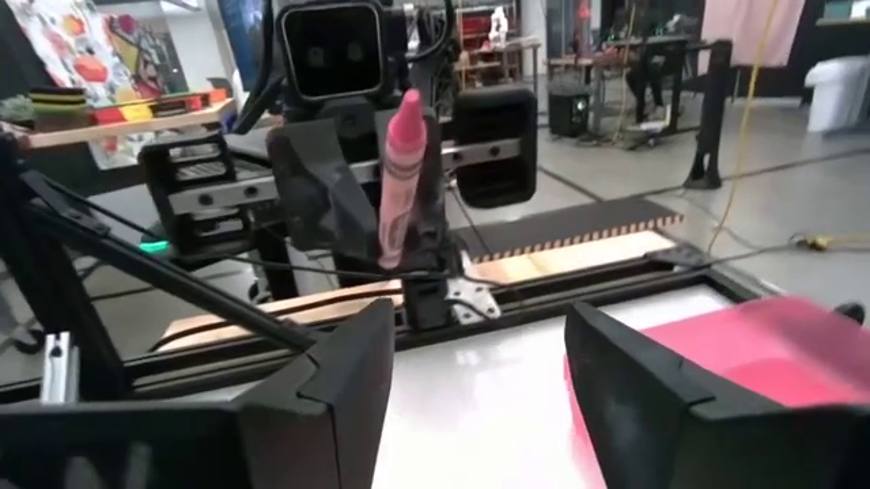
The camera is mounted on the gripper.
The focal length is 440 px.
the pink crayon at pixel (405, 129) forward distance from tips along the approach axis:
3.6 centimetres
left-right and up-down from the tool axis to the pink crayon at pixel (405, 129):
2.0 centimetres to the left, 4.2 centimetres up
